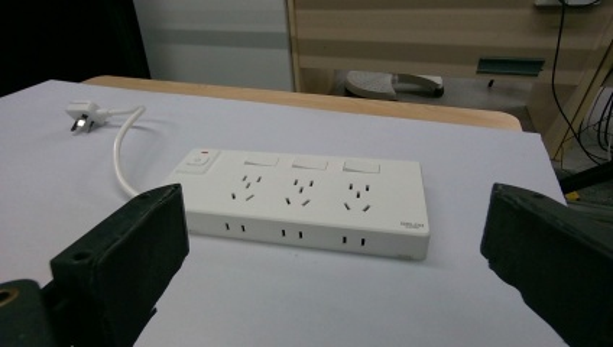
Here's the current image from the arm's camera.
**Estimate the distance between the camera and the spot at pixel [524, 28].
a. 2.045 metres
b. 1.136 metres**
b. 1.136 metres

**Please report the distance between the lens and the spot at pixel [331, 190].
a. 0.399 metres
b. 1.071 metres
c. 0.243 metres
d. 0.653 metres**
c. 0.243 metres

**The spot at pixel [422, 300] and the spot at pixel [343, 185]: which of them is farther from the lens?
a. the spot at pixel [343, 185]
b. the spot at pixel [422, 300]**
a. the spot at pixel [343, 185]

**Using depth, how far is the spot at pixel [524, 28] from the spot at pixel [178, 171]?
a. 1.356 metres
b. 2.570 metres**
a. 1.356 metres

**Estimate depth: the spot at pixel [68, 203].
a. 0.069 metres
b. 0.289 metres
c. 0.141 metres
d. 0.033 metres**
b. 0.289 metres

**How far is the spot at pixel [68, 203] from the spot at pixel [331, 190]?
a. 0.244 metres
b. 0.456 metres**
a. 0.244 metres

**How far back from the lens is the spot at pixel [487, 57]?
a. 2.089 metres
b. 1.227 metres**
b. 1.227 metres

